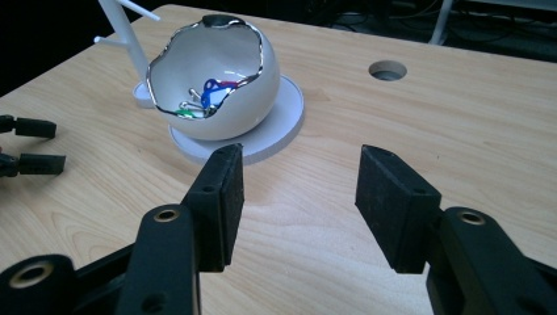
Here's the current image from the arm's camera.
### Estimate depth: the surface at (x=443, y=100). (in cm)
33.6 centimetres.

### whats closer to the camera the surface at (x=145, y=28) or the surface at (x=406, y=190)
The surface at (x=406, y=190).

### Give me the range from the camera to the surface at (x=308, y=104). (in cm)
36.1 centimetres.

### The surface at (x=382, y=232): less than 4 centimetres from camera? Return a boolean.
False

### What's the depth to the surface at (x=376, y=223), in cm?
9.2 centimetres.

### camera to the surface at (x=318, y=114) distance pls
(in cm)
34.7 centimetres.

